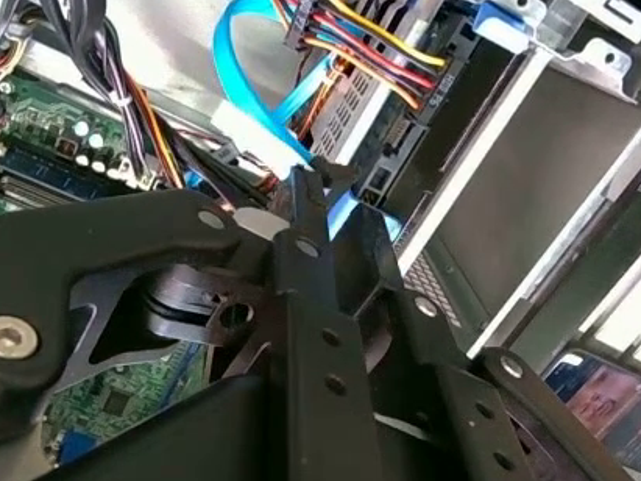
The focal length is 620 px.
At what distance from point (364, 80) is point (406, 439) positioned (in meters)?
0.171

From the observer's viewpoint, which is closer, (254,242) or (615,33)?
(254,242)

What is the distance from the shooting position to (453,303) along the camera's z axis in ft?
0.973

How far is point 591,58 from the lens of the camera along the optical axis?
0.203 meters

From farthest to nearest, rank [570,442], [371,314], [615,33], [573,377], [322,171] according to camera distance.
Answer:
[573,377] > [615,33] > [322,171] > [371,314] > [570,442]

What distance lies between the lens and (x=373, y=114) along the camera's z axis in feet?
0.695

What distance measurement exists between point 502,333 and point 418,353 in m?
0.132

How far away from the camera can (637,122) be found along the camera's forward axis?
0.227m

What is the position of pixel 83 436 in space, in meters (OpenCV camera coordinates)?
(-0.169, 0.139, 0.424)

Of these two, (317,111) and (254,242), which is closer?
(254,242)

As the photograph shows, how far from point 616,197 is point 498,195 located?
0.097m

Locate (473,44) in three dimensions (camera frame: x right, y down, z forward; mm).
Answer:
(48, -62, 200)

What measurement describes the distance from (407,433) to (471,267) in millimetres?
220

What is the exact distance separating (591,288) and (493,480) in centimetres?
15.9

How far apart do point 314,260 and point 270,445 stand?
0.150ft

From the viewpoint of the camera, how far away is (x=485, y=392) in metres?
0.102

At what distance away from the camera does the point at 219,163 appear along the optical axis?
301mm

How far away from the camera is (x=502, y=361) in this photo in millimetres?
122

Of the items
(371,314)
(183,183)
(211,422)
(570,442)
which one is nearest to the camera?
(211,422)

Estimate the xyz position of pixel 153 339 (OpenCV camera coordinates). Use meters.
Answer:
(-0.030, 0.018, 0.108)

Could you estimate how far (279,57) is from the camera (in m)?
0.343

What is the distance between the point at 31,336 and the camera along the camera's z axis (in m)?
0.068

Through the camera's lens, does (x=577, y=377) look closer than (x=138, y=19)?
No
